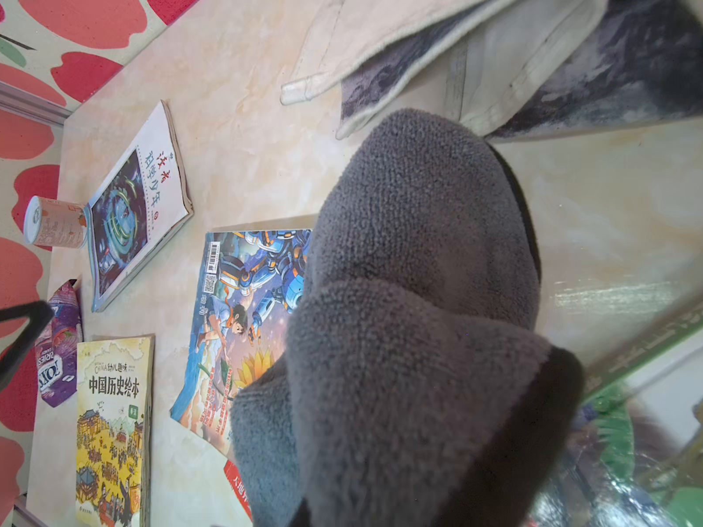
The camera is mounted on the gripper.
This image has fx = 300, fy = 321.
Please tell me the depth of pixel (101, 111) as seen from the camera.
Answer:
Depth: 21.7 in.
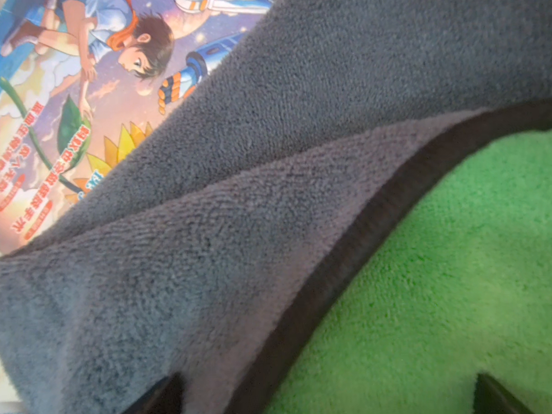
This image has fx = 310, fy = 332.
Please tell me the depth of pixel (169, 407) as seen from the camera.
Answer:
Depth: 3.6 in.
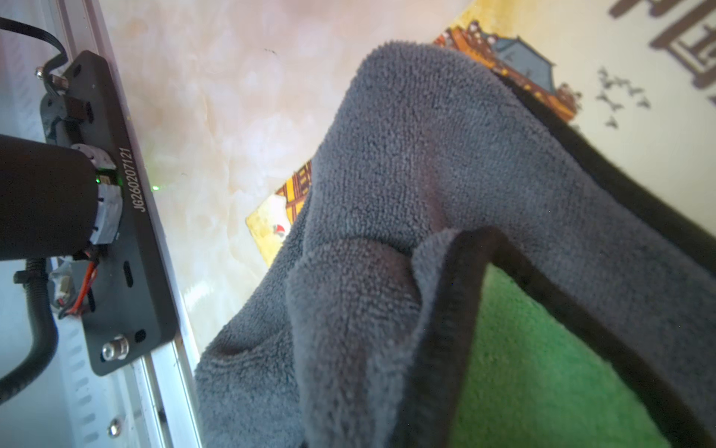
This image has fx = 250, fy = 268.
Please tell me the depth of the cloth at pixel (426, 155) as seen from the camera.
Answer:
Depth: 3.1 in.
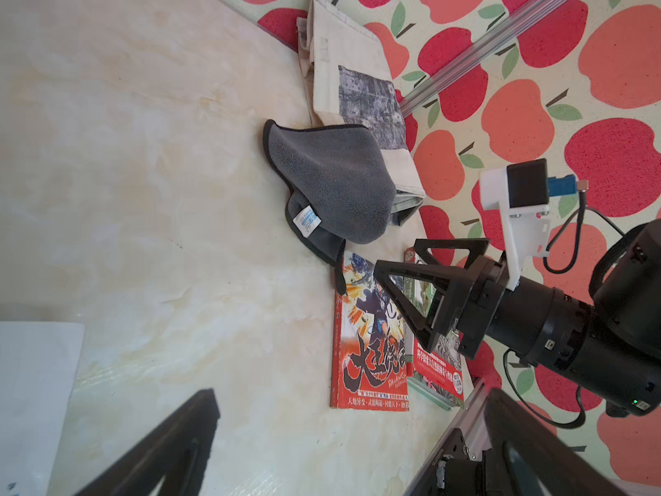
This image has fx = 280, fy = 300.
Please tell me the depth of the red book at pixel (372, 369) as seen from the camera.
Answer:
Depth: 15.3 in.
